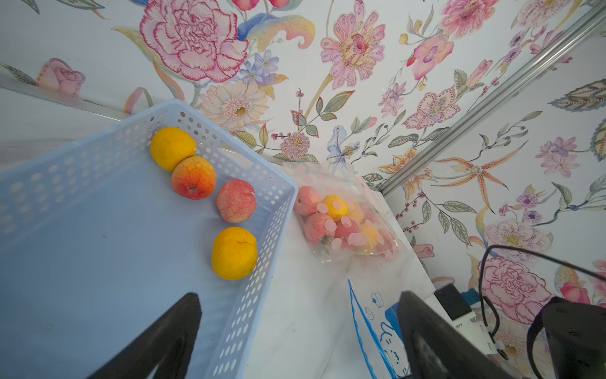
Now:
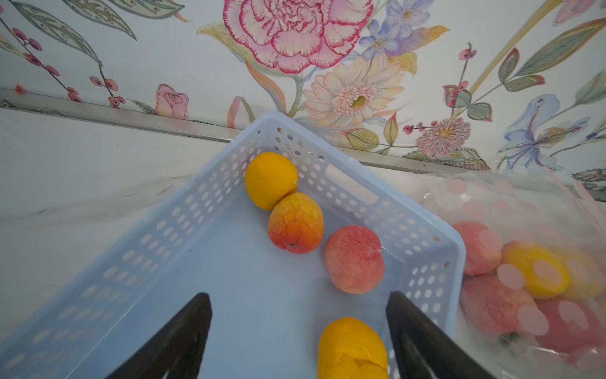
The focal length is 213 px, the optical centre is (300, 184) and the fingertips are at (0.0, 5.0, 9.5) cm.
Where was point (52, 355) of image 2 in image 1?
out of view
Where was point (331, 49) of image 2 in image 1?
[222, 71]
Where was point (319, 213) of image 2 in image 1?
[213, 168]
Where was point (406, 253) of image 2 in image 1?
[271, 203]
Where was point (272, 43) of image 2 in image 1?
[178, 55]
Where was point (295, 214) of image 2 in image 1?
[196, 164]
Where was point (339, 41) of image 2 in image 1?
[227, 67]
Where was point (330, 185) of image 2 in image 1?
[220, 157]
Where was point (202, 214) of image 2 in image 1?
[109, 165]
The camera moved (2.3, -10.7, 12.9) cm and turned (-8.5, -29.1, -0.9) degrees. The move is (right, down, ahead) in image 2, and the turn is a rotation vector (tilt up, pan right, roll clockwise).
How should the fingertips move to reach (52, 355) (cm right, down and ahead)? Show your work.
Match in image 1: out of view, so can't triangulate
Depth ≈ 16.0 cm
Right of the camera ≈ -18.7 cm
Down from the camera ≈ 12.1 cm
Offset = (right, down, depth) - fingertips = (-18.7, 12.1, 16.0) - (0.0, 5.0, 9.5) = (-18.7, 7.1, 6.5) cm
Is that point where the fingertips would close? no
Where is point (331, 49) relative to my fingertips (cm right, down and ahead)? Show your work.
Match in image 1: (222, 71)
Lens distortion: small, but non-square pixels can throw off triangulation
Depth ≈ 25.9 cm
Right of the camera ≈ 3.9 cm
Down from the camera ≈ -15.4 cm
Offset = (right, down, depth) - fingertips = (3.9, -15.4, 25.9) - (0.0, 5.0, 9.5) = (3.9, -20.4, 16.4) cm
Is that point where the fingertips would close? no
